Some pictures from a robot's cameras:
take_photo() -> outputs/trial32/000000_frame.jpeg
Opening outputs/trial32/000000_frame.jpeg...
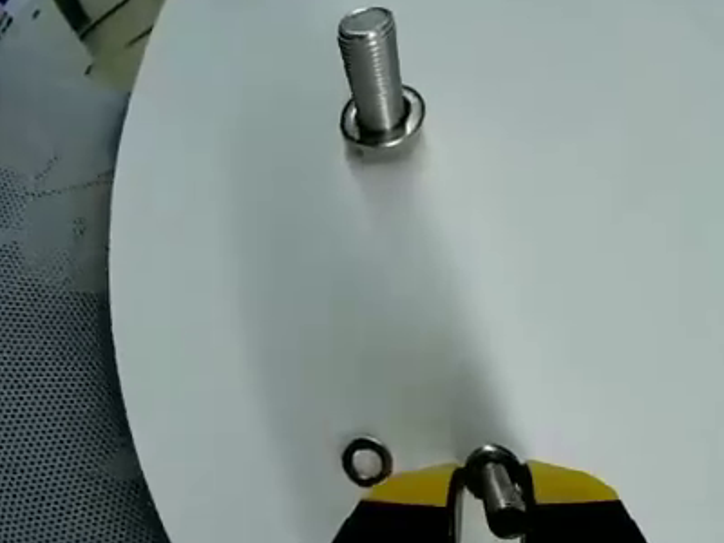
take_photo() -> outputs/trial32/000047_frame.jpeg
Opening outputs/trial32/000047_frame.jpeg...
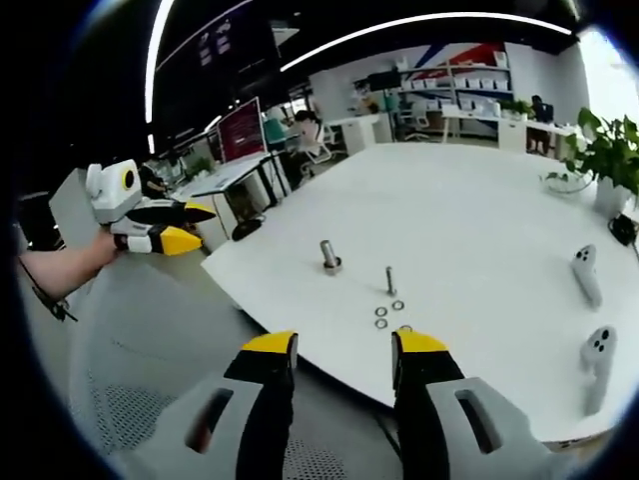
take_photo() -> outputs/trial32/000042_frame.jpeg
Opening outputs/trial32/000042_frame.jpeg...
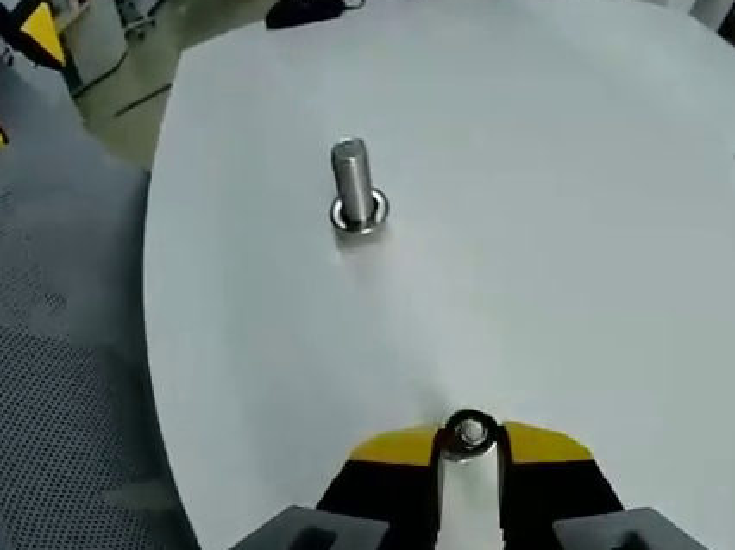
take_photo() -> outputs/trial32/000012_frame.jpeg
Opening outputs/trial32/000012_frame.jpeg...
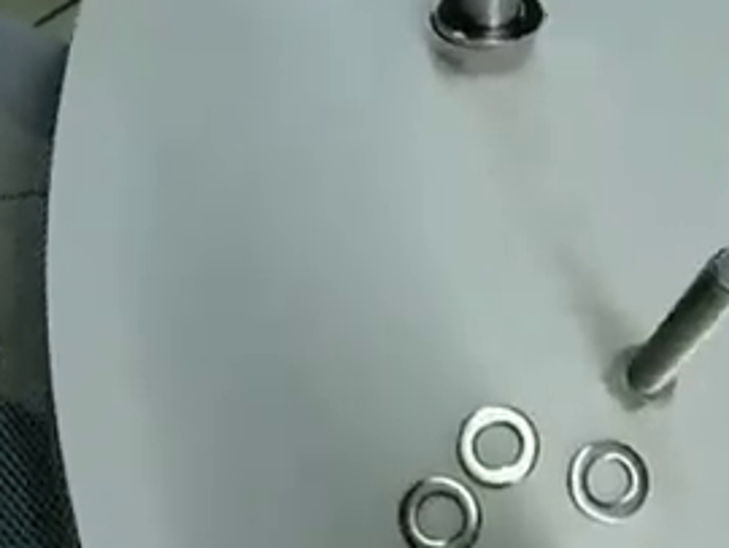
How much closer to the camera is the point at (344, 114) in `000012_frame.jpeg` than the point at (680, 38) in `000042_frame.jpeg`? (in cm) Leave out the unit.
21
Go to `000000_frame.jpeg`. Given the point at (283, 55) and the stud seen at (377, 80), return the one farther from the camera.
point at (283, 55)
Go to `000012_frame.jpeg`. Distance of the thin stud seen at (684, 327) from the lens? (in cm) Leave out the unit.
9
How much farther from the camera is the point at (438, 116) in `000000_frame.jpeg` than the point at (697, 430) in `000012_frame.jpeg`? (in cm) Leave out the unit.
5
